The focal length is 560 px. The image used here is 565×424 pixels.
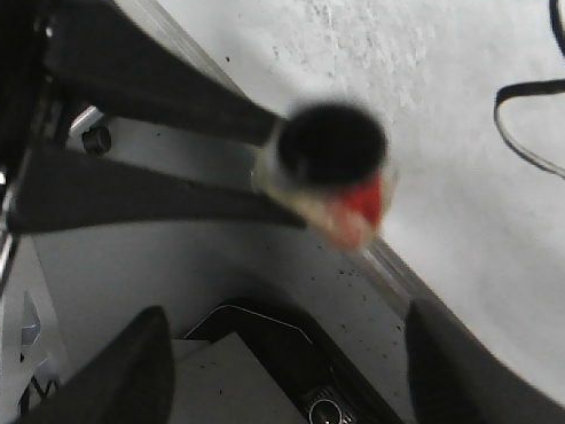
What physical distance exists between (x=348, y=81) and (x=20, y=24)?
12.4cm

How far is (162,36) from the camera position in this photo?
28.9 cm

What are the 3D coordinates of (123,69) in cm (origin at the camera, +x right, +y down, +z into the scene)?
(-3.7, -3.3, 13.0)

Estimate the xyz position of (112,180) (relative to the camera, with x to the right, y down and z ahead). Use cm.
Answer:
(-3.9, -0.7, 12.9)

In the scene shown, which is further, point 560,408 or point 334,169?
point 334,169

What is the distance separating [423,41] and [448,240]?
7.2 centimetres

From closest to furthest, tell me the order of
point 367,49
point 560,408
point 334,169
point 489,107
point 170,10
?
point 560,408 < point 334,169 < point 489,107 < point 367,49 < point 170,10

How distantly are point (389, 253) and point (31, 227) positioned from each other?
0.476 ft

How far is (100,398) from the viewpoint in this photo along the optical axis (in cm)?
8.0

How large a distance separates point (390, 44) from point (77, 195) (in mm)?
121

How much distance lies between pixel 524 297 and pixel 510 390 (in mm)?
125

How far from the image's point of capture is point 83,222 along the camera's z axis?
12.7 centimetres

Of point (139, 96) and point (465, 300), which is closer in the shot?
point (139, 96)

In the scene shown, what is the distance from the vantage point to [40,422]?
0.246ft

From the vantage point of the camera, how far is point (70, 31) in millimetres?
128

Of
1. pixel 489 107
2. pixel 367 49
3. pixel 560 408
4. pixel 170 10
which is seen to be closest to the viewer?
pixel 560 408

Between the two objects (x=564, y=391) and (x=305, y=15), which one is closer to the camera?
(x=564, y=391)

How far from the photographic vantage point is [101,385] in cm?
8.3

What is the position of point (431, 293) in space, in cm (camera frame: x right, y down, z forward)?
(5.9, 3.2, 22.3)

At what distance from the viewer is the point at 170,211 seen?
132 mm

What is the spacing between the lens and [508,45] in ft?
0.544

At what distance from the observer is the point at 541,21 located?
0.157 meters

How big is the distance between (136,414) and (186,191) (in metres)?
0.055
